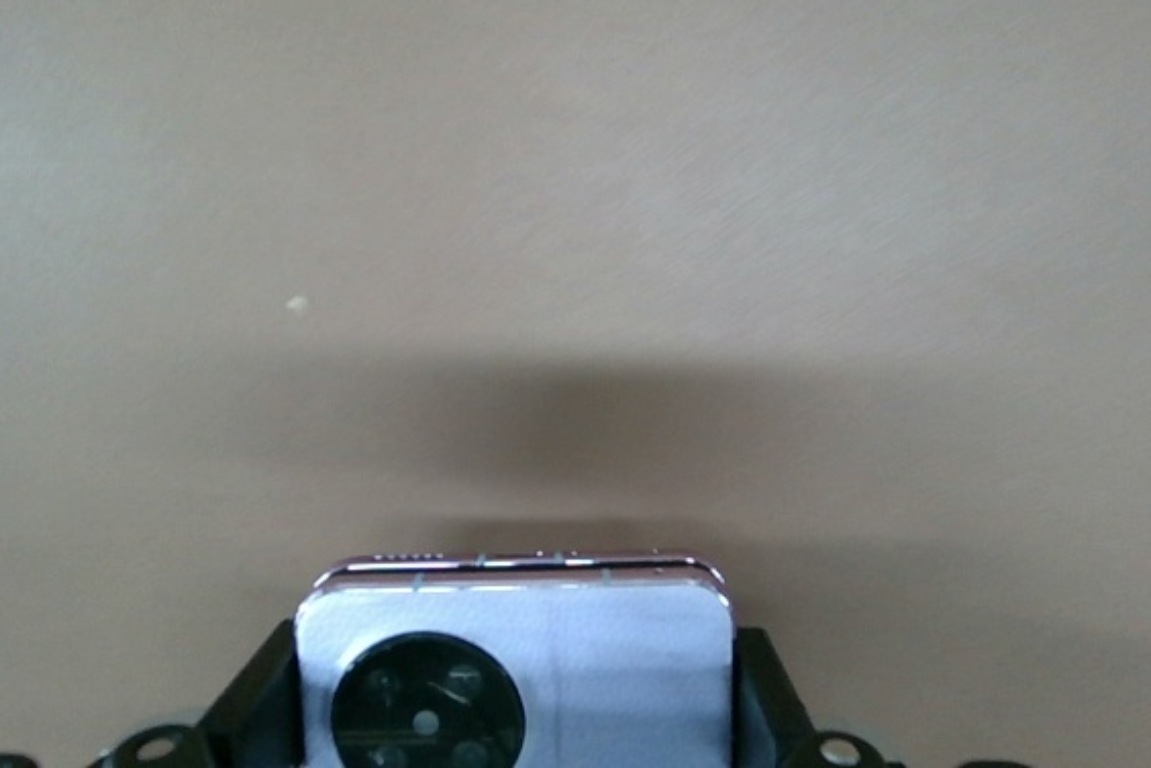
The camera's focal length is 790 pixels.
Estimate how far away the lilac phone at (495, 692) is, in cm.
13.8
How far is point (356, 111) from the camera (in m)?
0.200
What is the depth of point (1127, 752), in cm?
18.9
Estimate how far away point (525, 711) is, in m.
0.137
